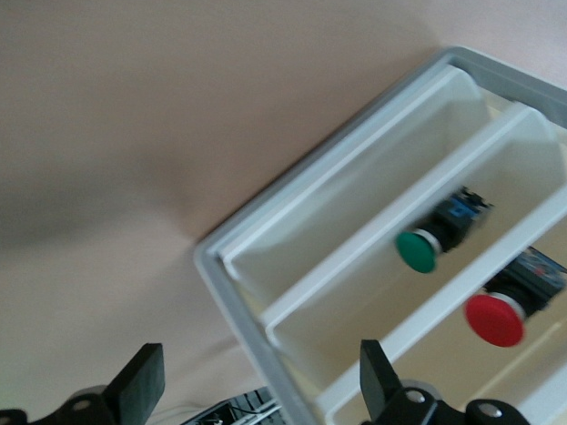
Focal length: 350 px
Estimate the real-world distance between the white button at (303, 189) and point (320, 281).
I don't see any white button in this image.
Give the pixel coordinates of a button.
(494, 318)
